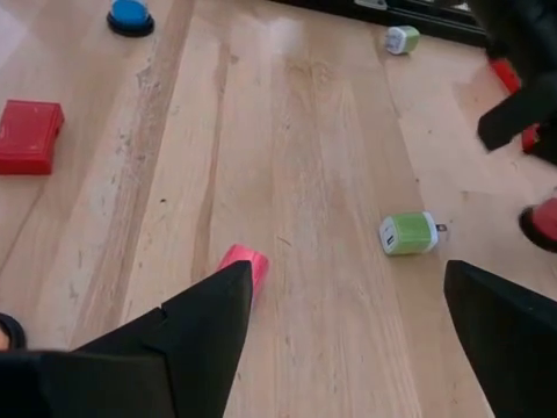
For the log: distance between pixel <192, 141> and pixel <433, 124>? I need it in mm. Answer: 264 mm.
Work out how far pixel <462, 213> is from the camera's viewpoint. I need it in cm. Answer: 33.8 cm.
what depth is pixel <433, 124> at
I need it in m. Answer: 0.410 m.
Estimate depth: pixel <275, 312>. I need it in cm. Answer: 25.3 cm.
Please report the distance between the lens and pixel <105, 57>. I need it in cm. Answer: 37.2 cm.
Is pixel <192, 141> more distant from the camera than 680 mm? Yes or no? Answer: No.
